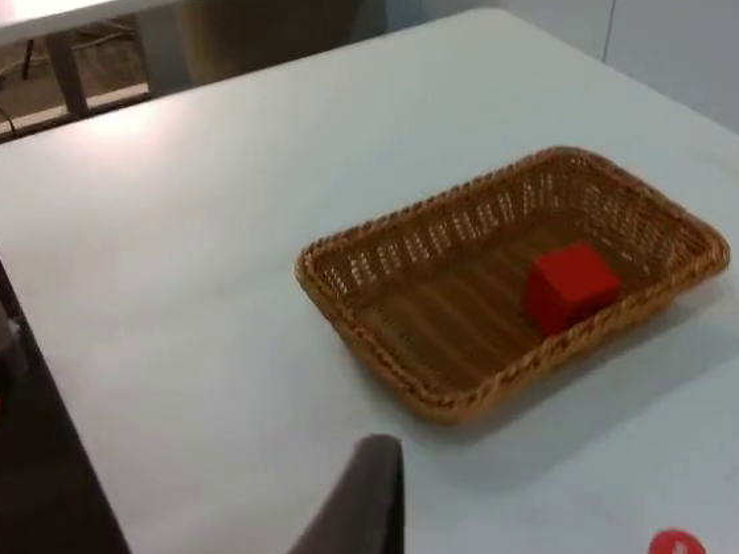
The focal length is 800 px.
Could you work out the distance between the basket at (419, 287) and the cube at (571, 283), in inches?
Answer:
5.2
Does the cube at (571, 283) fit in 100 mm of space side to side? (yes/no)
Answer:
Yes.
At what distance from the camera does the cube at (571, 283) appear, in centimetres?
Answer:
57.0
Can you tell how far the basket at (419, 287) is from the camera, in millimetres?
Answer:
648
